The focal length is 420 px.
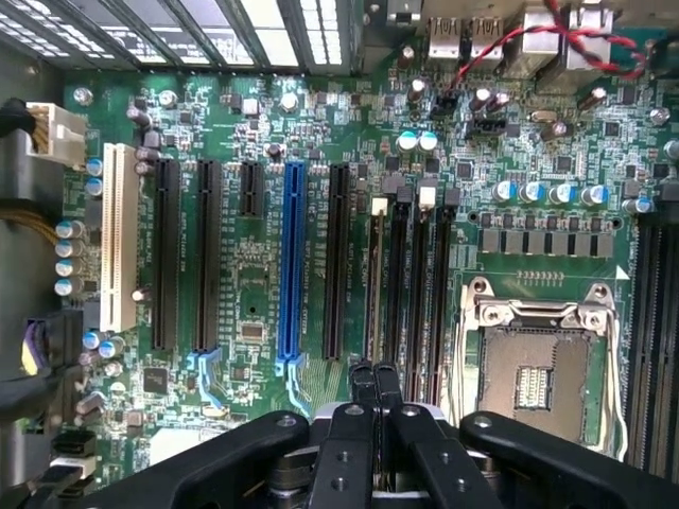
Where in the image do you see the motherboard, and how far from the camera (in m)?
(254,286), 0.201 m

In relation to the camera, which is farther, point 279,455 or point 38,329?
point 38,329

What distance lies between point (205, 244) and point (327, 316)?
0.214ft

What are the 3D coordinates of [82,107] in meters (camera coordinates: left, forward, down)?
(0.124, 0.199, -0.073)

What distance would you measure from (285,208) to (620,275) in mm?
158

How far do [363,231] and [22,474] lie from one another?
0.200 metres

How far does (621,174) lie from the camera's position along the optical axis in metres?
0.191

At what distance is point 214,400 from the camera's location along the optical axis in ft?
0.615

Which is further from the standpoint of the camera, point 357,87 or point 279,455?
point 357,87

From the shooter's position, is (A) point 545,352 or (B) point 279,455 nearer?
(B) point 279,455

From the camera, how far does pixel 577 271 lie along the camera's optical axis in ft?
0.634

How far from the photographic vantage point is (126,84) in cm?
19.8

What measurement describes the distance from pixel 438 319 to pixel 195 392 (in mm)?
123

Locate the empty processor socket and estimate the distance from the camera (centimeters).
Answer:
(536,366), 19.4 centimeters

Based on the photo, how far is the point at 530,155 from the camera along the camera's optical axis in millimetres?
192

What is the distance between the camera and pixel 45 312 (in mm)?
199

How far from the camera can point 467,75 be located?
19.2 cm

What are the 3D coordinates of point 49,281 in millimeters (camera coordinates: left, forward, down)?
(140, 200, 11)

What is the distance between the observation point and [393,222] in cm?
19.2
